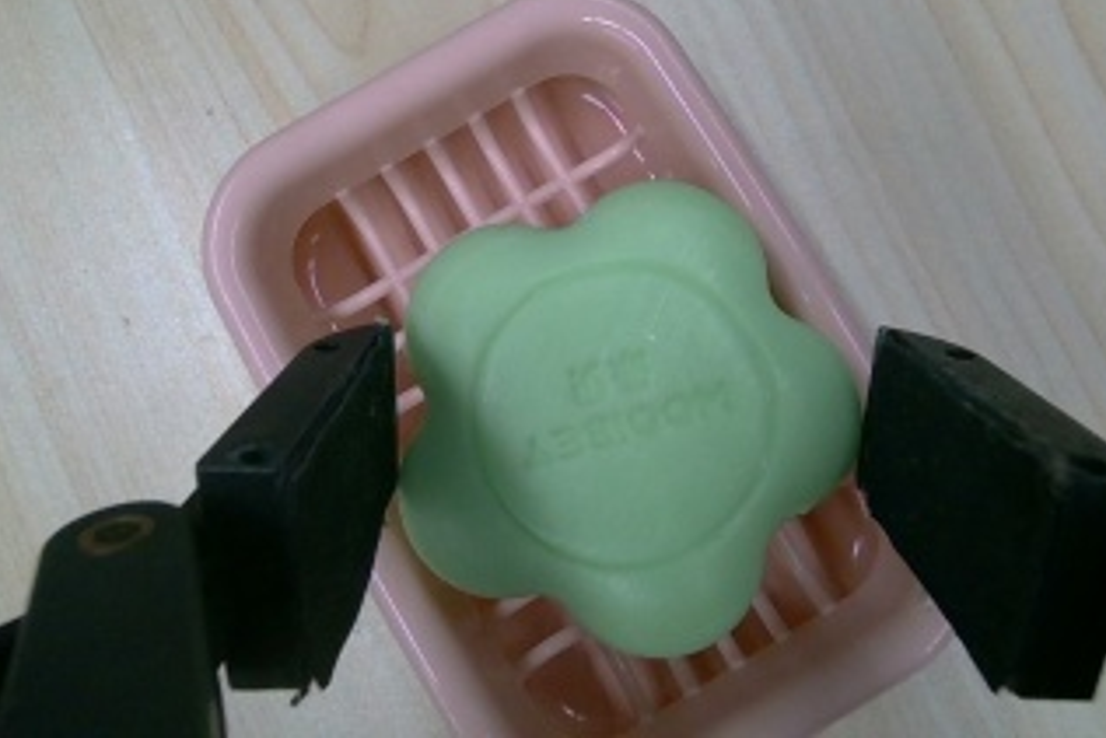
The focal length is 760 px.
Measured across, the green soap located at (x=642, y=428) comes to 52 mm.
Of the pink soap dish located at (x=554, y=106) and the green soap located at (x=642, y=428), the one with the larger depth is the pink soap dish.
